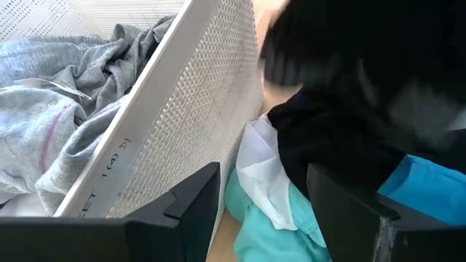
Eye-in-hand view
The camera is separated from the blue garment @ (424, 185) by 16.6 centimeters.
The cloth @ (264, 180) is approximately 4.1 centimeters in width.
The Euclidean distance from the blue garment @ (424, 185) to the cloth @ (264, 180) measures 11.5 centimeters.
